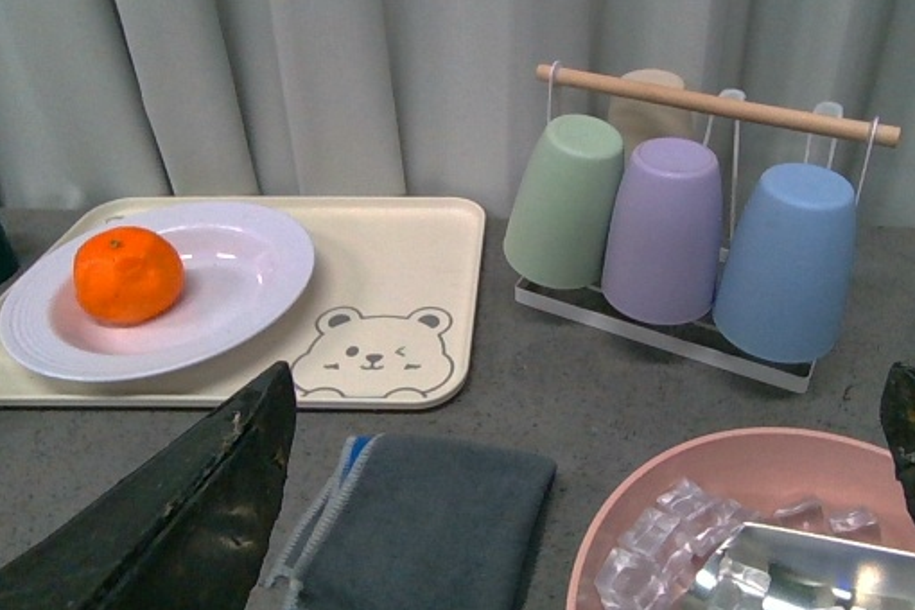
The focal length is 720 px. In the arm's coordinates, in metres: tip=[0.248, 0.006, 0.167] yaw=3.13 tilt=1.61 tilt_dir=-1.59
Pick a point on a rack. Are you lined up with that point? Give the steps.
Rack: at (716, 103)
Going straight down, the gripper lands: below the image
Gap right in the image ≈ 0.125 m
Gap up in the image ≈ 0.389 m
Image right, in the arm's axes = (cos(yaw), sin(yaw)) = (cos(3.13), sin(3.13)) = (-1.000, 0.012)
Image up, in the arm's axes = (-sin(yaw), cos(yaw)) = (-0.012, -1.000)
Move = gap right × image right + gap up × image up = 0.125 × (-1.000, 0.012) + 0.389 × (-0.012, -1.000) = (-0.130, -0.388) m
Target = tip + move = (0.248, 0.006) + (-0.130, -0.388) = (0.118, -0.382) m
Distance to move = √((-0.130)² + (-0.388)²) = 0.409 m
Lined up (within 0.02 m)? 0.409 ≥ 0.02, so no
